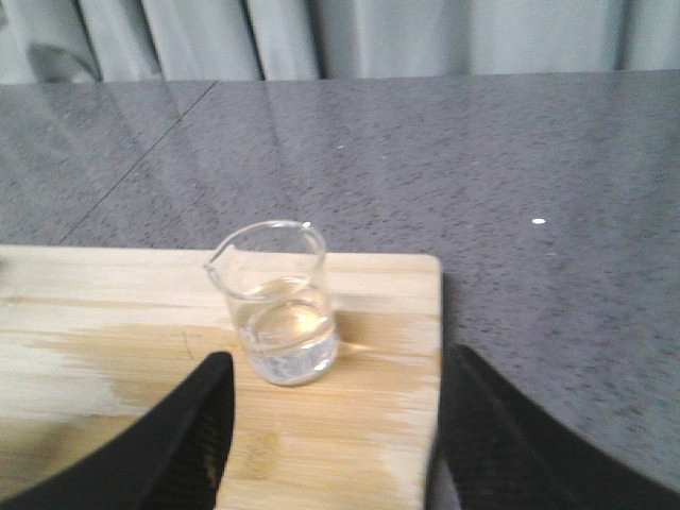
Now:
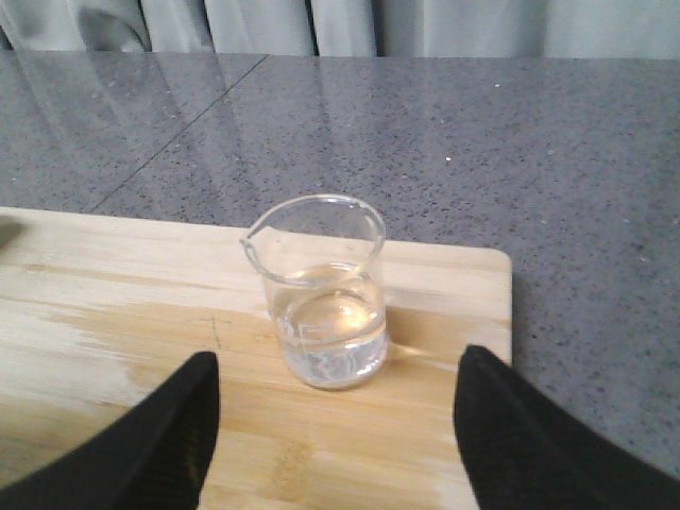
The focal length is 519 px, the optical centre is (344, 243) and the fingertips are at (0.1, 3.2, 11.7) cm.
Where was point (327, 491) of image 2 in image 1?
[292, 468]
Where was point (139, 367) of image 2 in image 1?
[122, 381]
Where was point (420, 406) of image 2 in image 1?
[367, 392]
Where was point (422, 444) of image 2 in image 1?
[369, 423]
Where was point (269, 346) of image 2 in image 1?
[235, 354]
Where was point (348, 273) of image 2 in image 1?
[298, 285]
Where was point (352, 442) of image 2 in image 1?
[311, 427]
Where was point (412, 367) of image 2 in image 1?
[359, 360]
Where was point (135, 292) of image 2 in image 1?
[110, 316]
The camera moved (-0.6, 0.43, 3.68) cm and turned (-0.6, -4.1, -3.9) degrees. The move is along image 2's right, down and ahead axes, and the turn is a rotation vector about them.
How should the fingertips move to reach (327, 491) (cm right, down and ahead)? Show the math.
In image 1: (292, 468)
Lens distortion: small
Corrected for the turn = (292, 468) rotated by (0.6, 4.1, 3.9) degrees = (315, 458)
Shift in y = 458 - 491 = -33 px
Pixels from centre = 458 - 243 = 215 px
Depth = (focal length * move down - pixels from centre * move ahead) / shift = (519 * 0.43 - 215 * 3.68) / (-33) = (223.17 - 791.2) / (-33) = -568.03 / (-33) = 17.2 cm
Right of the camera = (x - centre x) * depth / focal length = (327 - 344) * 17.2 / 519 = -0.6 cm
Down from the camera = (y - centre y) * depth / focal length = (491 - 243) * 17.2 / 519 = 8.2 cm
From the fingertips = (right, down, depth) - fingertips = (-0.6, 8.2, 17.2) - (0.1, 3.2, 11.7) = (-0.7, 5.0, 5.5) cm
Would the fingertips close on that exact spot? no
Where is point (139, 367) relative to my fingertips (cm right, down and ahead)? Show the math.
In image 1: (122, 381)
Lens distortion: small
Corrected for the turn = (122, 381) rotated by (0.6, 4.1, 3.9) degrees = (157, 358)
Shift in x = 157 - 139 = 18 px
Pixels from centre = 157 - 344 = -187 px
Depth = (focal length * move right - pixels from centre * move ahead) / shift = (519 * (-0.6) - (-187) * 3.68) / 18 = (-311.4 - (-688.16)) / 18 = 376.76 / 18 = 20.9 cm
Right of the camera = (x - centre x) * depth / focal length = (139 - 344) * 20.9 / 519 = -8.3 cm
Down from the camera = (y - centre y) * depth / focal length = (367 - 243) * 20.9 / 519 = 5.0 cm
From the fingertips = (right, down, depth) - fingertips = (-8.3, 5.0, 20.9) - (0.1, 3.2, 11.7) = (-8.4, 1.8, 9.2) cm
Would the fingertips close on that exact spot? no
